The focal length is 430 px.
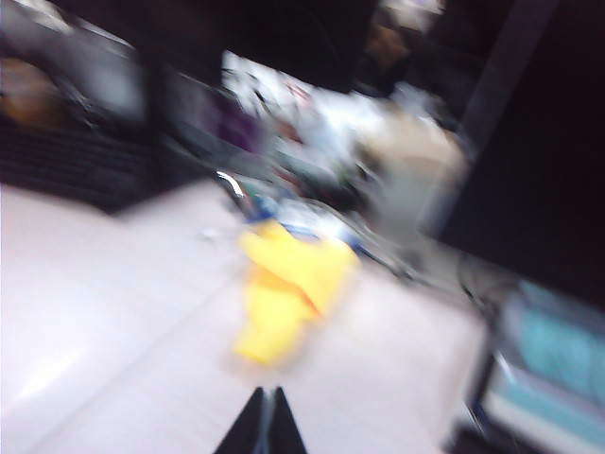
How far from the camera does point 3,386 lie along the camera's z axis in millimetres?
432

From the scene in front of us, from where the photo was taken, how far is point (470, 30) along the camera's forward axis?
2.150 feet

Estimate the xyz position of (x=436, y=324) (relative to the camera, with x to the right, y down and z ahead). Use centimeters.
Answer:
(18.1, 14.0, 60.7)

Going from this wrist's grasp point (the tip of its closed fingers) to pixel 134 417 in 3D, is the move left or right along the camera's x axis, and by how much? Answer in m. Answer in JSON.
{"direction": "left", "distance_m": 0.163}

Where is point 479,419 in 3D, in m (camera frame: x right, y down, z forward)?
(0.174, 0.196, 0.437)

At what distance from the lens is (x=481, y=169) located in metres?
0.39

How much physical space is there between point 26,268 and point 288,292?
1.132 ft

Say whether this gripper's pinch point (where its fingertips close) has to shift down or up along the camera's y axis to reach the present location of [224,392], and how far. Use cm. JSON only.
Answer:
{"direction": "down", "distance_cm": 14.4}

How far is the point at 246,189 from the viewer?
2.522 feet

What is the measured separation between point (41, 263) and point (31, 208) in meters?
0.14

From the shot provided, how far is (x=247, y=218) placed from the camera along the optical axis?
0.74 m

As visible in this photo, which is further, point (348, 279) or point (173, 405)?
point (348, 279)

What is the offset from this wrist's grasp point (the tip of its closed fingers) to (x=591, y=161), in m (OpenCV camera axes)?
(0.235, -0.088, 0.248)

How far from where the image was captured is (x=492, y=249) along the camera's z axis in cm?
42.3

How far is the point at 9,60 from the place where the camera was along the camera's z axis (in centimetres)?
79.5

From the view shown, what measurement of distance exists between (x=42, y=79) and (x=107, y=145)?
0.17 meters

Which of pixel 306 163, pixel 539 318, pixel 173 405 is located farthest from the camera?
pixel 306 163

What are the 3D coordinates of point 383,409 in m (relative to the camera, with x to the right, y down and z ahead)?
(0.085, 0.206, 0.485)

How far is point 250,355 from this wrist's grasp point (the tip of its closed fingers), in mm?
396

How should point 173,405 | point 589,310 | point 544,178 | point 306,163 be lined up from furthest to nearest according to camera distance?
point 306,163 → point 173,405 → point 589,310 → point 544,178

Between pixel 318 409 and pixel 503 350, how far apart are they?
0.675ft

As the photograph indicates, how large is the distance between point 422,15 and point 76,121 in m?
0.69

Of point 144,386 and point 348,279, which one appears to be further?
point 348,279

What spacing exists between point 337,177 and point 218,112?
235 millimetres

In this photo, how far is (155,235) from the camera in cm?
66.4

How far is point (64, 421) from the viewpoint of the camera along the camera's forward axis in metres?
0.41

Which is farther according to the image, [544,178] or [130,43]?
[130,43]
